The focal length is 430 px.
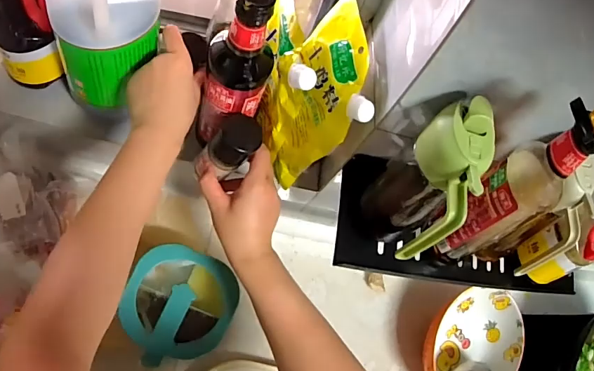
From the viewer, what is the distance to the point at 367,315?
0.68 m

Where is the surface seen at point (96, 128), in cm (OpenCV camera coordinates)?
(-26.1, -7.3, 51.8)

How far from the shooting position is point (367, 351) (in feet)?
2.17

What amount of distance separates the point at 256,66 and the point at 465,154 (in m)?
0.21

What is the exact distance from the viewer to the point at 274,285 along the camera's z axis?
0.43 metres

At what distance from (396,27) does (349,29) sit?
5.4cm

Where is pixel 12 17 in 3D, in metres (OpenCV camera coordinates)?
(-0.310, -0.186, 0.378)

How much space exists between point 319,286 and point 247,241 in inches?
10.57

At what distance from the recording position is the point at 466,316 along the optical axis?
0.71m

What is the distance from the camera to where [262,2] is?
1.068ft

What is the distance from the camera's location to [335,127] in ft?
1.41

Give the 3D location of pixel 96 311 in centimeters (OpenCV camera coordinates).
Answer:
(-15.0, 10.5, 30.7)

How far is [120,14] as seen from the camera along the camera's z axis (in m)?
0.36

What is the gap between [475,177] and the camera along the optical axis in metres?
0.32

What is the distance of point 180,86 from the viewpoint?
404 millimetres
